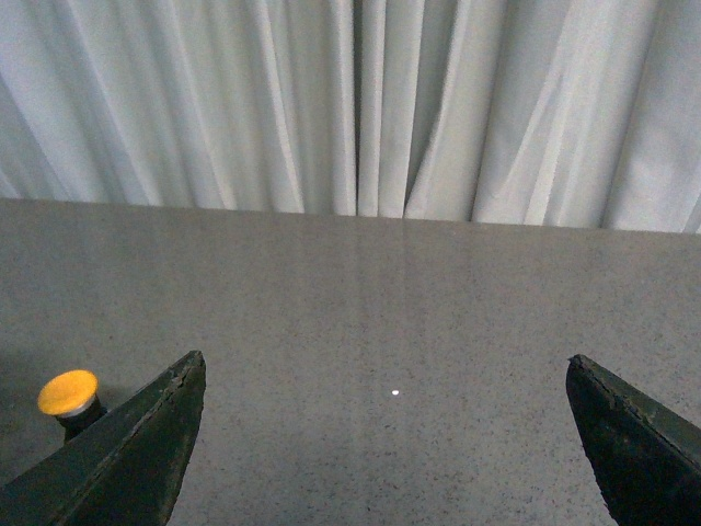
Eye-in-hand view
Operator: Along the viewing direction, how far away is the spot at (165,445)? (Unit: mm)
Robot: That's 80 millimeters.
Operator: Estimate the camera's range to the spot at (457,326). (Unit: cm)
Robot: The spot at (457,326) sits about 46.5 centimeters away.
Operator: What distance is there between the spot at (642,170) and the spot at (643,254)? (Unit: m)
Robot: That's roughly 0.111 meters.
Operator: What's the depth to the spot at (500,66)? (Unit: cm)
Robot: Roughly 54.0 centimeters.
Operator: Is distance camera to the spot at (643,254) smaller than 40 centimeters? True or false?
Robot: False.
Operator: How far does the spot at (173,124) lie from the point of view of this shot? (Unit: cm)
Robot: 68.4 centimeters.
